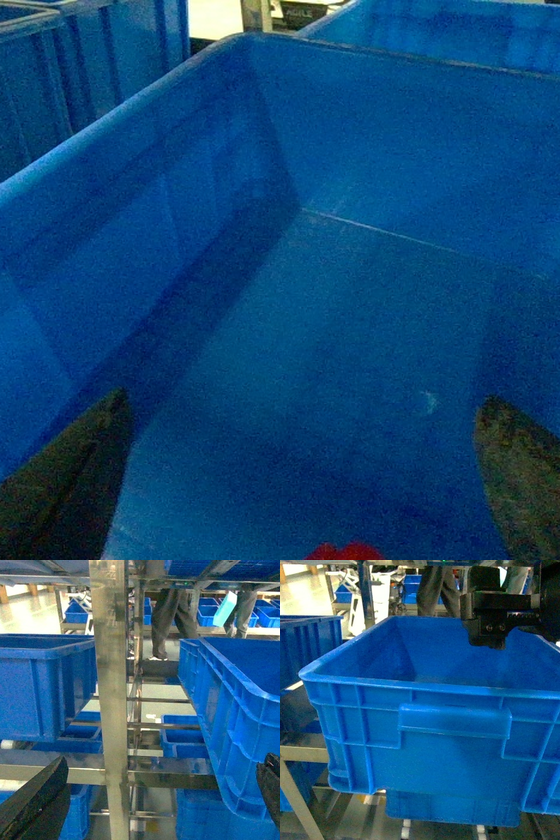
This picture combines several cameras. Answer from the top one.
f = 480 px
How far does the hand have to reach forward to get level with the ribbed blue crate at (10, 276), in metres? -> 0.151 metres
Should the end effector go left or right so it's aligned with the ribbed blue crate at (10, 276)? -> left
